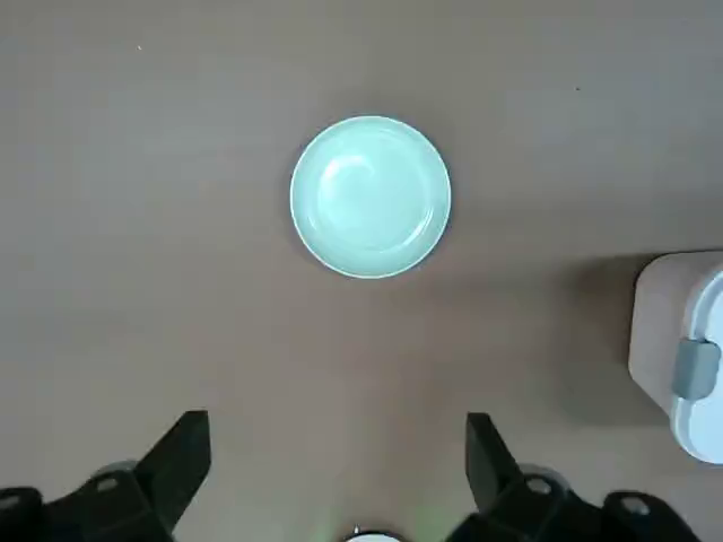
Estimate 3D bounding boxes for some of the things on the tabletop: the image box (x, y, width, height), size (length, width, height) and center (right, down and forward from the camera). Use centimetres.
light green plate: [290, 116, 161, 162]; [19.6, 19.3, 1.9]; [1.1, -9.1, 56.1] cm

